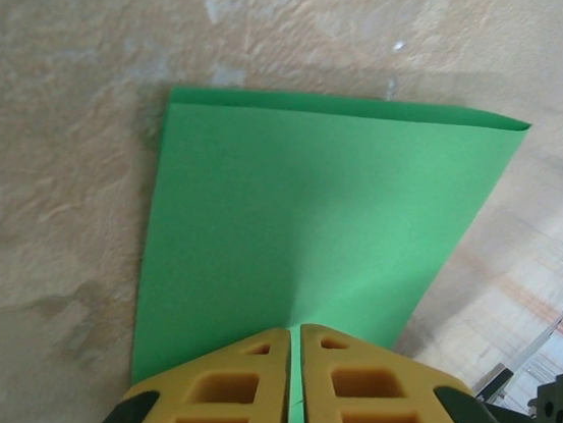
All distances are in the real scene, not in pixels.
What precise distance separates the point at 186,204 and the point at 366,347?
45 mm

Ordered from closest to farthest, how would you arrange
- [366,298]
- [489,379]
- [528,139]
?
[366,298]
[528,139]
[489,379]

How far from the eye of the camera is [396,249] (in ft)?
0.34

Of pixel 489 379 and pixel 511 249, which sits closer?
pixel 511 249

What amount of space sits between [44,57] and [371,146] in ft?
0.17

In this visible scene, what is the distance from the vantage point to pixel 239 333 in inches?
3.36

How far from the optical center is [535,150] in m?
0.14

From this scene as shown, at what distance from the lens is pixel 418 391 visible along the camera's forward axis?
0.06m

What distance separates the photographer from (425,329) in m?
0.18

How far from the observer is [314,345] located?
80 millimetres

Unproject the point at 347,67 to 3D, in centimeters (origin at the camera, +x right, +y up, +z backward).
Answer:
(1.1, 2.4, -6.6)

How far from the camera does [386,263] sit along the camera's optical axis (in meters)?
0.10

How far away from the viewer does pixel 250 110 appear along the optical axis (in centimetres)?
5.6

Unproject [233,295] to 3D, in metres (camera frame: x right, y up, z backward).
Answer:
(-0.009, -0.016, -0.077)

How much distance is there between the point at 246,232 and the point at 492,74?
7.5 centimetres

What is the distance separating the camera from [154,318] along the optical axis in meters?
0.07

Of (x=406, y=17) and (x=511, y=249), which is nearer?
(x=406, y=17)

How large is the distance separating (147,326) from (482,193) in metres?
0.09

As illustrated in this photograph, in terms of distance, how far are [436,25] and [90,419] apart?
9.8 centimetres

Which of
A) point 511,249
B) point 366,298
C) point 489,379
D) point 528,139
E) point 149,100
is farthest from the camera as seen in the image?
point 489,379

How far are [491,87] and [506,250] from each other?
0.12 meters

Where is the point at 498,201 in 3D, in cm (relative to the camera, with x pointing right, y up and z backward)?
(8.2, 0.4, -14.8)

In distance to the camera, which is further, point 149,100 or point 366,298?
point 366,298
